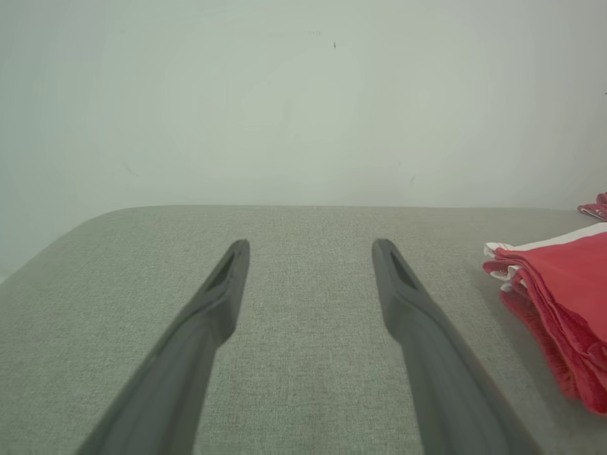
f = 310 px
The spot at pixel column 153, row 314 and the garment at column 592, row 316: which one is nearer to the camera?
the garment at column 592, row 316

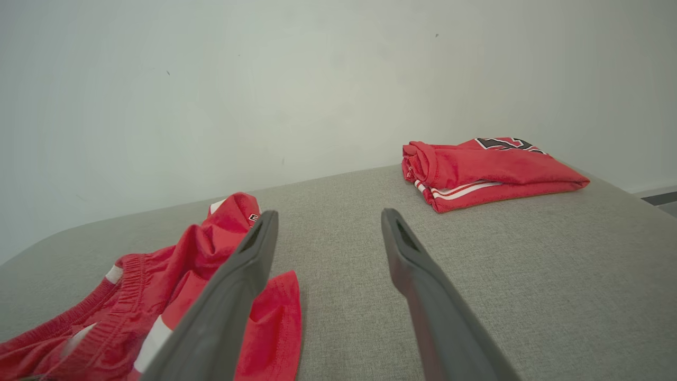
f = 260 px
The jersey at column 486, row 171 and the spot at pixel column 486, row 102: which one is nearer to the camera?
the jersey at column 486, row 171

